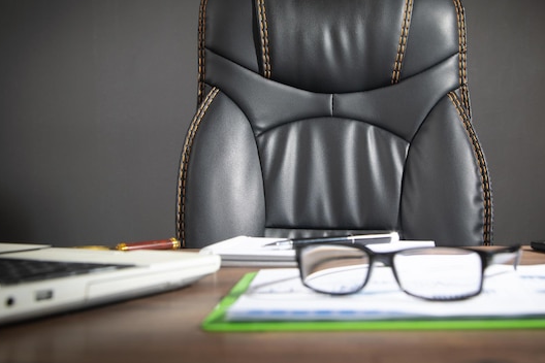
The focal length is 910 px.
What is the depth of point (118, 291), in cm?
65.0
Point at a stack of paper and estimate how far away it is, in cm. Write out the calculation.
Position in the image: (275, 255)
Edge pixels: (202, 253), (434, 244)
Span in the image = sqrt((434 - 202)^2 + (253 - 244)^2) = 232 px
True span ≈ 21.3 cm
Distance = focal length * true span / span in the image = 910 * 21.3 / 232 = 83.5 cm
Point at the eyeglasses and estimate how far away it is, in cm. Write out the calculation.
Position in the image: (404, 266)
Edge pixels: (298, 266), (515, 268)
Span in the image = sqrt((515 - 298)^2 + (268 - 266)^2) = 217 px
True span ≈ 16.2 cm
Distance = focal length * true span / span in the image = 910 * 16.2 / 217 = 67.9 cm
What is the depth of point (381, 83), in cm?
130.7
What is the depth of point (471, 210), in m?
1.198
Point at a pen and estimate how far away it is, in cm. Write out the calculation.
Position in the image: (335, 239)
Edge pixels: (264, 245), (398, 236)
Span in the image = sqrt((398 - 264)^2 + (245 - 236)^2) = 134 px
True span ≈ 13.9 cm
Distance = focal length * true span / span in the image = 910 * 13.9 / 134 = 94.4 cm
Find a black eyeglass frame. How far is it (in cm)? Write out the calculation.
Position in the image: (390, 263)
Edge pixels: (299, 267), (518, 261)
Span in the image = sqrt((518 - 299)^2 + (267 - 261)^2) = 219 px
True span ≈ 16.0 cm
Distance = focal length * true span / span in the image = 910 * 16.0 / 219 = 66.5 cm
